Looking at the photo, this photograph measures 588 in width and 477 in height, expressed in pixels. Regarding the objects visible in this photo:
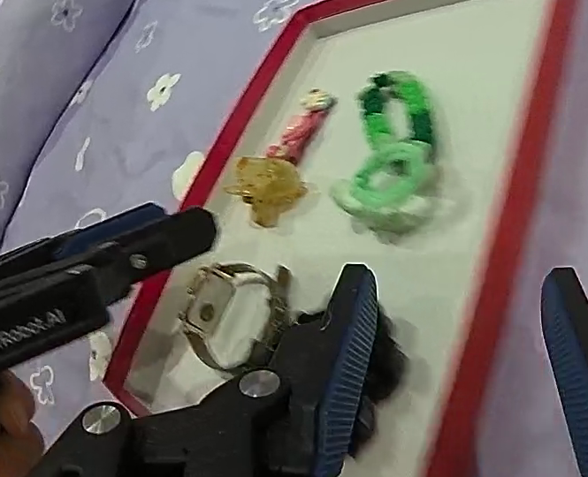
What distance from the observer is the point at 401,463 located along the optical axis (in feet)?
0.602

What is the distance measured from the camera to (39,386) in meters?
0.455

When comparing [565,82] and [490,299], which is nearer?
[490,299]

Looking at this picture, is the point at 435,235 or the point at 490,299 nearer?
the point at 490,299

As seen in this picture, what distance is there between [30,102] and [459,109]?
0.602 meters

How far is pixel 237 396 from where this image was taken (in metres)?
0.087

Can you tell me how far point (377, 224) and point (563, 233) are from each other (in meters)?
0.087

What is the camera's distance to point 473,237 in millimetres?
211

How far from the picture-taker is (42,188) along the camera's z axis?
618 mm

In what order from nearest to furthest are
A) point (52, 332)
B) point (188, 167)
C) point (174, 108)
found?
1. point (52, 332)
2. point (188, 167)
3. point (174, 108)

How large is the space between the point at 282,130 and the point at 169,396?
18.2 cm

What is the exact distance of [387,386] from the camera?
0.198 metres

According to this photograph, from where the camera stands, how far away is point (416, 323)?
8.27 inches

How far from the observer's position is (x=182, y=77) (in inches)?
19.30

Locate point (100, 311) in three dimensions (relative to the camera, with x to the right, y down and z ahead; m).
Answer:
(-0.062, 0.024, 0.163)

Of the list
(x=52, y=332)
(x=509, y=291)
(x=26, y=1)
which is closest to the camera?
(x=52, y=332)

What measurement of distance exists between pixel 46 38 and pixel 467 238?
0.648 metres

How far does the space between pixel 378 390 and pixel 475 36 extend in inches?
7.63

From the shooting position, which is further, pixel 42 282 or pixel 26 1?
pixel 26 1

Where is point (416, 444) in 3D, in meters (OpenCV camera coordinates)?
(0.039, 0.075, 0.184)

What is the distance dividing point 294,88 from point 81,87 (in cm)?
44.3

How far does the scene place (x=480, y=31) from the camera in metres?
0.268

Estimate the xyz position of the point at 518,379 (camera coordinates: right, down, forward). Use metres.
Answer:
(0.073, 0.050, 0.170)
